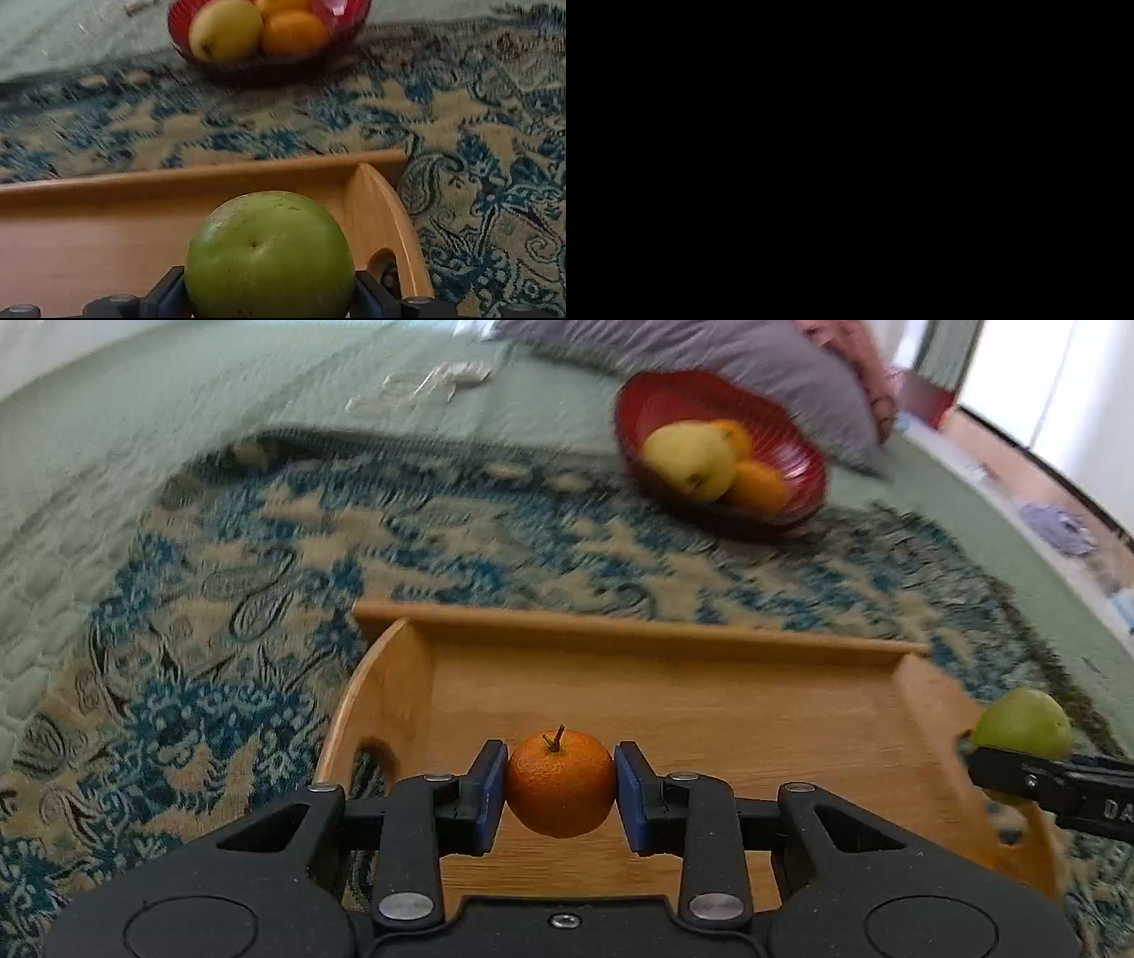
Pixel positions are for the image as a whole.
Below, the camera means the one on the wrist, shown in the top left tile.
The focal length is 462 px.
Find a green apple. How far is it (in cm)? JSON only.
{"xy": [268, 275], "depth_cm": 11.2}
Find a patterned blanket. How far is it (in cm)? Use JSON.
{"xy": [554, 167], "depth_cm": 27.4}
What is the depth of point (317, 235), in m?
0.12
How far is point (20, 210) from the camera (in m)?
0.33
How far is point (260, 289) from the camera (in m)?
0.11
